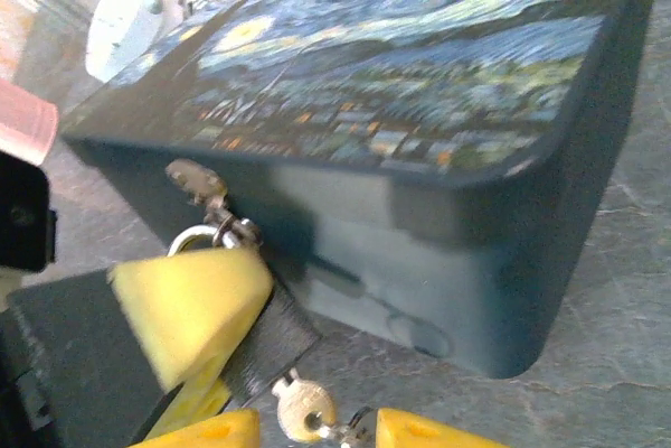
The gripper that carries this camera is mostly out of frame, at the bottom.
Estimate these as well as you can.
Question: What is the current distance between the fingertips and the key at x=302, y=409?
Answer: 26 mm.

